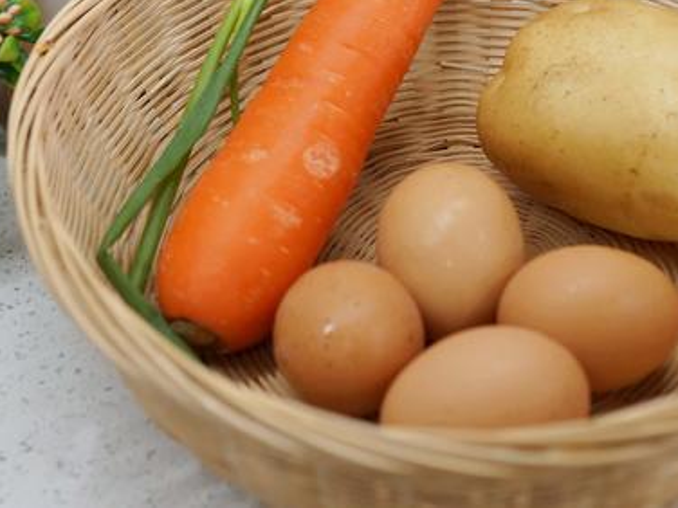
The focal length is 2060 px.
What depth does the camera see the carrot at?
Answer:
68.8 cm
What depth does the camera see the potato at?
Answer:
66.4 cm
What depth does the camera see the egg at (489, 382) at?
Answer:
57.4 cm
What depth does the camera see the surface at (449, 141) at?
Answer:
75.8 cm
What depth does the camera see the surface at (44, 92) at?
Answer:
63.7 cm
